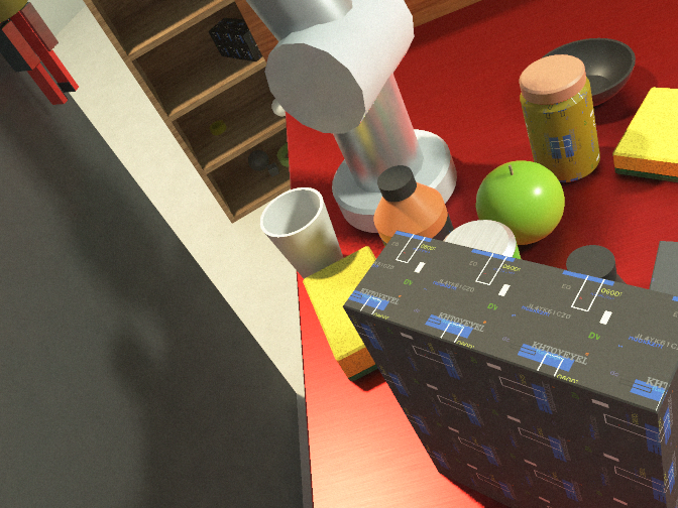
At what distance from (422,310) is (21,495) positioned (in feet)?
1.662

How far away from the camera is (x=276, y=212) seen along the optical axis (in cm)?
68.0

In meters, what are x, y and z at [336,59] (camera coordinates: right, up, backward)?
(-0.002, 0.159, -0.566)

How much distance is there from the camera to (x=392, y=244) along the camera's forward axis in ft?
1.306

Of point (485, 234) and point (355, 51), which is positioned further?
point (355, 51)

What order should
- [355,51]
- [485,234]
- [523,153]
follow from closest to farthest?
1. [485,234]
2. [355,51]
3. [523,153]

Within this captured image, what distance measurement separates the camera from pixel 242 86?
209.6 cm

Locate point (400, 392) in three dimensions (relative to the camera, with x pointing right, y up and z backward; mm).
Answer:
(38, -87, -434)

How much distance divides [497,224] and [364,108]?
0.178 m

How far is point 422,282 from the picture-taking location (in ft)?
1.216

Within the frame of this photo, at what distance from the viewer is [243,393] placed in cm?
128.1

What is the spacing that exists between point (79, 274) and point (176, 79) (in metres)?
1.224

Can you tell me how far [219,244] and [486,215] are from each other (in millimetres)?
1530

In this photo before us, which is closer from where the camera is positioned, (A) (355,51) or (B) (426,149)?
(A) (355,51)

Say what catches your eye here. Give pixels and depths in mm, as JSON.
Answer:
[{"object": "box", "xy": [540, 376], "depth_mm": 312}, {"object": "jar", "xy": [560, 116], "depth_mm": 609}, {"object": "sponge", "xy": [669, 134], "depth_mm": 629}, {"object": "cup", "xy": [308, 241], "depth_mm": 643}]

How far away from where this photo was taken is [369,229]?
2.343 feet

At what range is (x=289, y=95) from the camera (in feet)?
2.057

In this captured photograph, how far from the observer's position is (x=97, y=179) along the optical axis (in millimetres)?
1010
